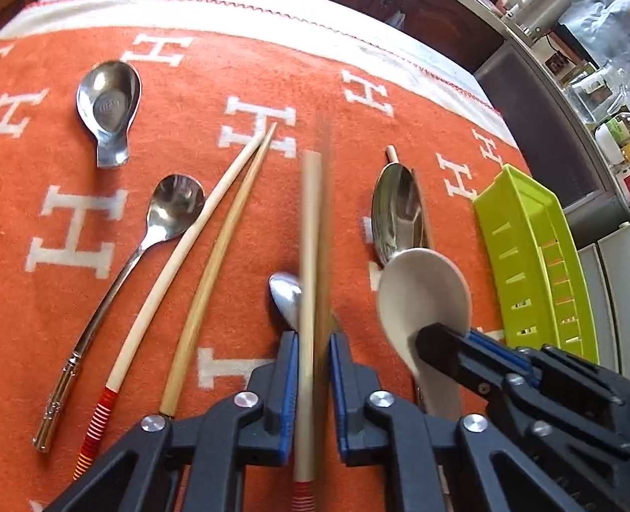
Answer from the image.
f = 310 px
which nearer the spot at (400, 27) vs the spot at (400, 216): The spot at (400, 216)
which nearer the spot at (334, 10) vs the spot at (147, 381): The spot at (147, 381)
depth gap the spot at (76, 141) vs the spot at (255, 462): 5.4 centimetres
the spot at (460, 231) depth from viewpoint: 21.5 centimetres
